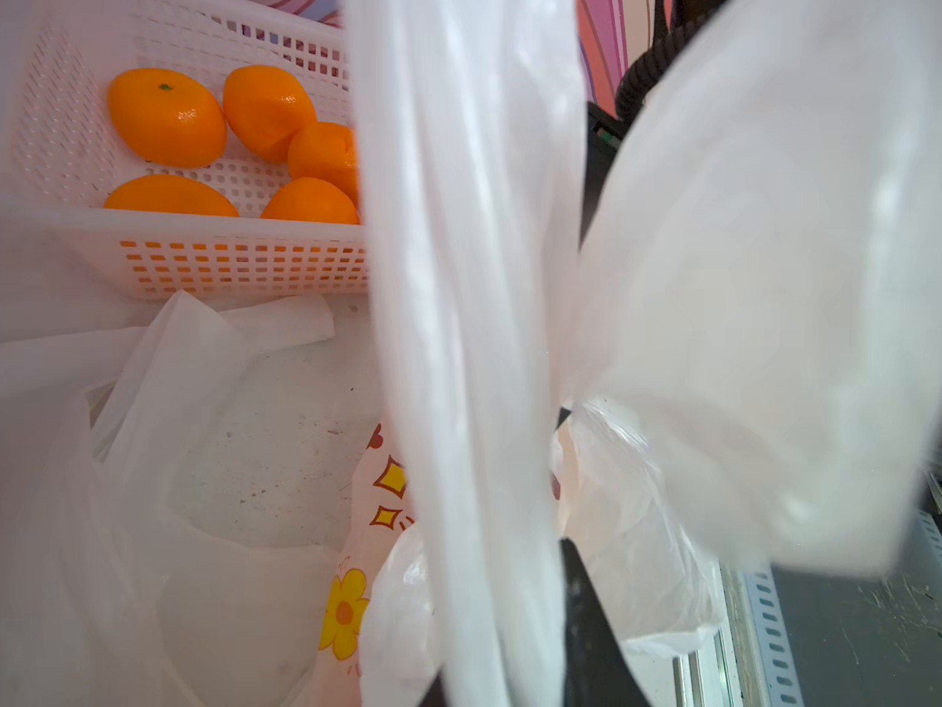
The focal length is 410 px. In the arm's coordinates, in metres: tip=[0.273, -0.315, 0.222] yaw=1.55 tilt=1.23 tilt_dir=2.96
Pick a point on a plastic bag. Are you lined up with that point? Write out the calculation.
Plastic bag: pixel (105, 606)
Going straight down, the gripper lands at: (380, 660)
Offset right in the picture: about -0.134 m
Offset up in the picture: about 0.013 m
Picture right, in the arm's axes = (cos(yaw), sin(yaw)) = (cos(1.55), sin(1.55)) = (0.021, 1.000)
Picture up, in the arm's axes = (-sin(yaw), cos(yaw)) = (-1.000, 0.021)
Move = offset right * picture right + offset up * picture up = -0.134 * (0.021, 1.000) + 0.013 * (-1.000, 0.021) = (-0.016, -0.134) m
New position = tip + move = (0.273, -0.315) + (-0.016, -0.134) = (0.257, -0.449) m
Length of the move = sqrt((-0.016)^2 + (-0.134)^2) = 0.135 m
Lined up (within 0.02 m)? 0.135 >= 0.02, so no
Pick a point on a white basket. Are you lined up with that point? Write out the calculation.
White basket: pixel (53, 176)
Going straight down, the gripper lands at: (380, 660)
Offset right in the picture: about -0.249 m
Offset up in the picture: about 0.199 m
Picture right, in the arm's axes = (cos(yaw), sin(yaw)) = (cos(1.55), sin(1.55)) = (0.021, 1.000)
Picture up, in the arm's axes = (-sin(yaw), cos(yaw)) = (-1.000, 0.021)
Move = offset right * picture right + offset up * picture up = -0.249 * (0.021, 1.000) + 0.199 * (-1.000, 0.021) = (-0.204, -0.245) m
New position = tip + move = (0.273, -0.315) + (-0.204, -0.245) = (0.069, -0.560) m
Length of the move = sqrt((-0.204)^2 + (-0.245)^2) = 0.319 m
Lined up (within 0.02 m)? 0.319 >= 0.02, so no
